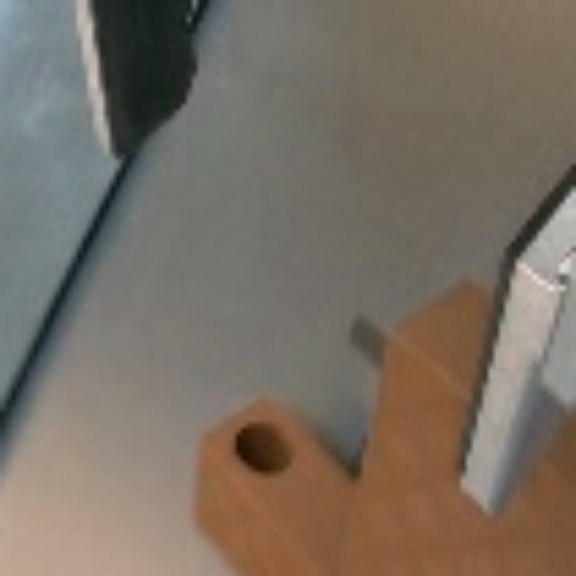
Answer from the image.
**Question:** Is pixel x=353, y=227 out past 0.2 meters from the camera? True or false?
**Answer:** True

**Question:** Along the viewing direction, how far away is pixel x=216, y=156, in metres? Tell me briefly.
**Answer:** The depth is 0.353 meters.

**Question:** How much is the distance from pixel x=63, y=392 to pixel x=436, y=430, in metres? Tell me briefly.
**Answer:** Somewhere around 0.212 meters.

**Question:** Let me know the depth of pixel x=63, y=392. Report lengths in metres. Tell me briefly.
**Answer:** That's 0.363 meters.

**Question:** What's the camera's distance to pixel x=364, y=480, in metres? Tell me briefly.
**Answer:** Looks like 0.218 meters.

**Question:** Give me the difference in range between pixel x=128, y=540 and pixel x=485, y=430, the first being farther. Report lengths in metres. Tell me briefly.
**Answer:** About 0.201 meters further away.

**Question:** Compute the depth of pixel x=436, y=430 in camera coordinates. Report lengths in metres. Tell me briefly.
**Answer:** Somewhere near 0.197 meters.

